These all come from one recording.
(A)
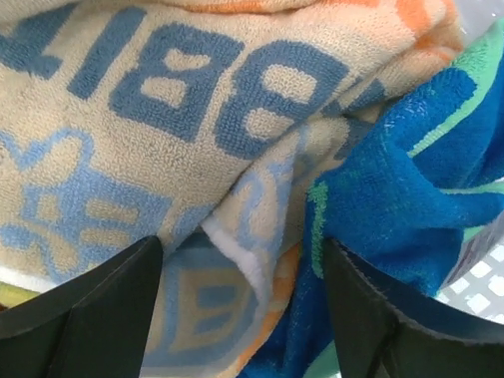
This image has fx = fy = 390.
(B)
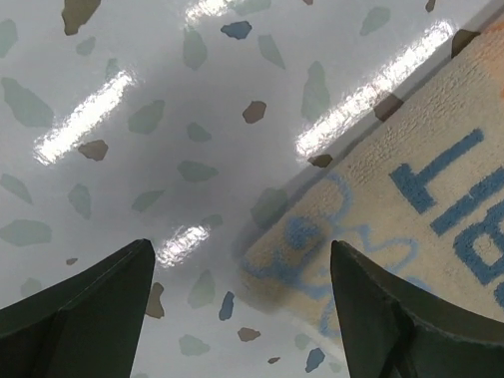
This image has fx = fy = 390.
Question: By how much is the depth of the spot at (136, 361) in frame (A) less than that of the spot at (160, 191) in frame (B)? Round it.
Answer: 4cm

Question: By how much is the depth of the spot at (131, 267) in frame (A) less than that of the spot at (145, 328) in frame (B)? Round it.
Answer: 7cm

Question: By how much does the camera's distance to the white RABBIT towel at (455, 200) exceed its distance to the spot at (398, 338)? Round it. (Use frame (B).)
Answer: around 9cm

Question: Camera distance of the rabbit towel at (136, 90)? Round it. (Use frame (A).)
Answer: around 13cm

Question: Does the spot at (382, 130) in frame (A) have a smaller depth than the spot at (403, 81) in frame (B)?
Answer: yes

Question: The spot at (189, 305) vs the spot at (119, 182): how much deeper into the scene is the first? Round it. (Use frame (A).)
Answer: around 3cm

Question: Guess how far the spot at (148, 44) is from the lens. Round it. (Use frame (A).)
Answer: around 14cm

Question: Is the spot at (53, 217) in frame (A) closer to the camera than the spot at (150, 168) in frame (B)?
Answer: yes

